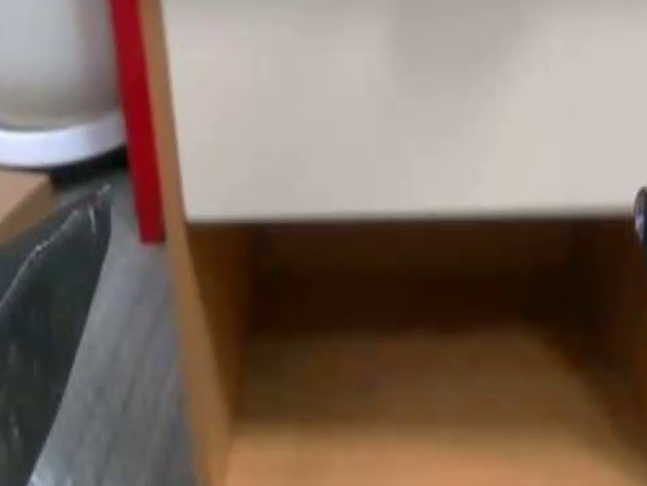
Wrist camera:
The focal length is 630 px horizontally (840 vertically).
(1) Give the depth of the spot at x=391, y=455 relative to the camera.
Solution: 56.0 cm
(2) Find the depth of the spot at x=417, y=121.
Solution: 36.8 cm
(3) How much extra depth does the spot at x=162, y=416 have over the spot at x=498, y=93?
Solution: 35.0 cm
